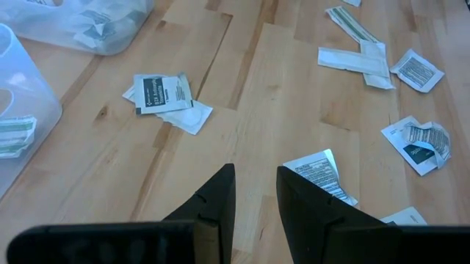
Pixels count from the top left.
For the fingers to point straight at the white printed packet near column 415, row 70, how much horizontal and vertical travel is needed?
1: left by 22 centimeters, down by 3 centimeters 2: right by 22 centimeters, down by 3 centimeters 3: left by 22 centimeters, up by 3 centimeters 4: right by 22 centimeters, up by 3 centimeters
4
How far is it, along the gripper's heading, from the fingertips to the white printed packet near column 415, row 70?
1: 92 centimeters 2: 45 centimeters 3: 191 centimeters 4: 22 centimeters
4
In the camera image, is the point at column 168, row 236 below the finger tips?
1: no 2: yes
2
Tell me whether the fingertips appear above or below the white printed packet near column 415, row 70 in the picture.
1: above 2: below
2
